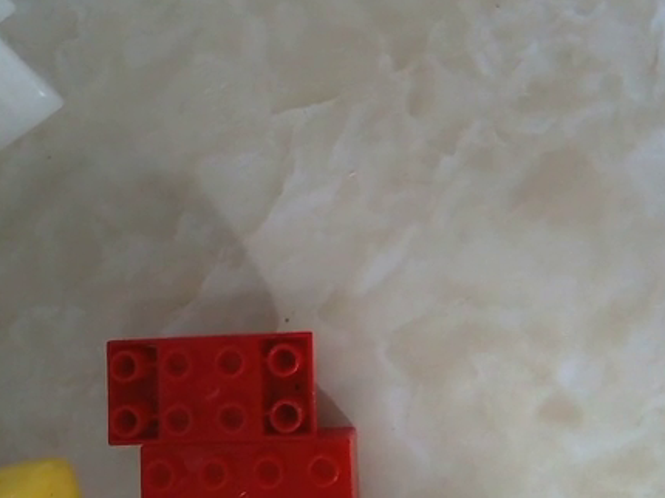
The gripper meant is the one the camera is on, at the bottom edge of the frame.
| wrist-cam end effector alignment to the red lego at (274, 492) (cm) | 3.0 left; 6.4 down |
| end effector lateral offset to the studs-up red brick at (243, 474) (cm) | 3.9 left |
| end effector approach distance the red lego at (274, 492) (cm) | 6.0 |
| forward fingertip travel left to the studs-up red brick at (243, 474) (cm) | 6.3 |
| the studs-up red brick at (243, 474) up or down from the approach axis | down |
